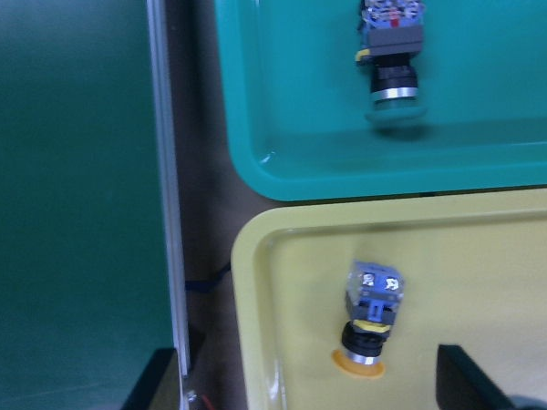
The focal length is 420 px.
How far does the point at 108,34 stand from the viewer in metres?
0.214

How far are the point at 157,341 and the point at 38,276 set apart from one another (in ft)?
0.251

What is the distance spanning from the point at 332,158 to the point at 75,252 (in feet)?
0.559

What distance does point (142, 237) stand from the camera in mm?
234

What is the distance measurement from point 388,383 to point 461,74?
23.0 cm

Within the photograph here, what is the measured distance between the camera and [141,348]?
9.71 inches

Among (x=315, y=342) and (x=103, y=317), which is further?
(x=315, y=342)

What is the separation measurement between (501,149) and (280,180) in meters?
0.153

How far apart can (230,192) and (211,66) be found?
0.087 meters

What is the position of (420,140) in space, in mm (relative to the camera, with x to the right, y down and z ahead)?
(101, -44, 287)

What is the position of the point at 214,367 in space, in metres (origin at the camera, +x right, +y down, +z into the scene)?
(-0.045, 0.126, 0.327)

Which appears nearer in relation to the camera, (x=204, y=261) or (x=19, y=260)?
(x=19, y=260)

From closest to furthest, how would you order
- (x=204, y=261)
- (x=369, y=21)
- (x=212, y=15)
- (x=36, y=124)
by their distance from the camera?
(x=36, y=124) → (x=369, y=21) → (x=212, y=15) → (x=204, y=261)

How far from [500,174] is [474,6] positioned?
110 millimetres

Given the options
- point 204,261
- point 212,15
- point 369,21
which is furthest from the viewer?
point 204,261

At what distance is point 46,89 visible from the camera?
0.221 metres

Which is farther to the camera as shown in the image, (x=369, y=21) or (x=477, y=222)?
(x=477, y=222)

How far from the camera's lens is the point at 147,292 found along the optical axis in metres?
0.240

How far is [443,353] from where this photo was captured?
14.0 centimetres

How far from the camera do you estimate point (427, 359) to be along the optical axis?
0.316 metres

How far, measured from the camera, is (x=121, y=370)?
25.0 centimetres

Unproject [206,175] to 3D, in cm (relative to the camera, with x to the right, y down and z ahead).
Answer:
(-4.7, -2.1, 29.7)

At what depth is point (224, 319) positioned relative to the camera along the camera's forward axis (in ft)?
1.046
